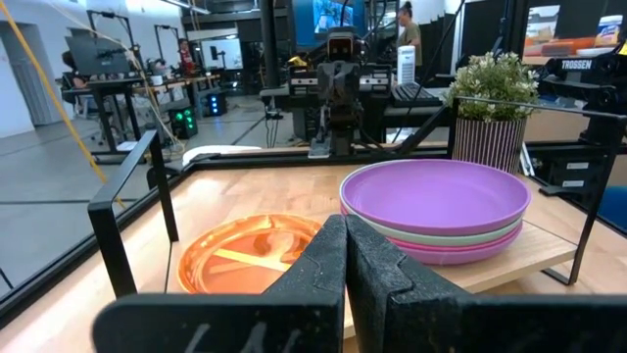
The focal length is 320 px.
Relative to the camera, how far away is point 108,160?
4.02 m

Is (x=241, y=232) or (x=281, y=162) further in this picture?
(x=281, y=162)

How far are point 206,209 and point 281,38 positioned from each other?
0.74 metres

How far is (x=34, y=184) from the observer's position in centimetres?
334.2

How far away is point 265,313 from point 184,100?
4.73 meters

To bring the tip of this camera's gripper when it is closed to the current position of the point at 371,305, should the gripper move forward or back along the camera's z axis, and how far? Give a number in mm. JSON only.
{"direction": "back", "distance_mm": 39}

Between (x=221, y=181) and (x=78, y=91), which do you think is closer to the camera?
(x=221, y=181)

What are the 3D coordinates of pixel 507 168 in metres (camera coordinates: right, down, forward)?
(0.382, -0.023, 0.627)

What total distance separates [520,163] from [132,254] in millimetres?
744

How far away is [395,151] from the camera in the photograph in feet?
2.52

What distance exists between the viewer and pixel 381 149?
2.607 ft

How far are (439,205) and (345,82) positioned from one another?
280 mm

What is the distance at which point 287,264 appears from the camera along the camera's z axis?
12.65 inches

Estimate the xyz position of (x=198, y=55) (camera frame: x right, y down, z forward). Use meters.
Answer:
(-1.673, -1.768, 4.489)

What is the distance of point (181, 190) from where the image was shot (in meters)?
0.67

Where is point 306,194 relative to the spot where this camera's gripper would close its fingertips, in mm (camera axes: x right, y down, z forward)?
(-29, 9, 502)

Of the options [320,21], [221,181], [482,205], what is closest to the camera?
[482,205]

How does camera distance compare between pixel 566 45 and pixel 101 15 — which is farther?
pixel 101 15

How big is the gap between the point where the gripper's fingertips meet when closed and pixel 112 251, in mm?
127

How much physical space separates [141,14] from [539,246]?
5054mm

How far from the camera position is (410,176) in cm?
43.8

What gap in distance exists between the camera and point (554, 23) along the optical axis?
269.8 centimetres

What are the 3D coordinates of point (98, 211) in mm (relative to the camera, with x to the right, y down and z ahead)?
(-107, 15, 154)

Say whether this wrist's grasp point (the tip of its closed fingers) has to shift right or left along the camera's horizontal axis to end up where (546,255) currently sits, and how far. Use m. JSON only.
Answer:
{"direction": "right", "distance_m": 0.219}

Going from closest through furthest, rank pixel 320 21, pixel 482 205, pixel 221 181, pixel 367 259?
pixel 367 259 < pixel 482 205 < pixel 221 181 < pixel 320 21

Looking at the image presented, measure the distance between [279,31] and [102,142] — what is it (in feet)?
13.85

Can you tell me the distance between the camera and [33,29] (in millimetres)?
4342
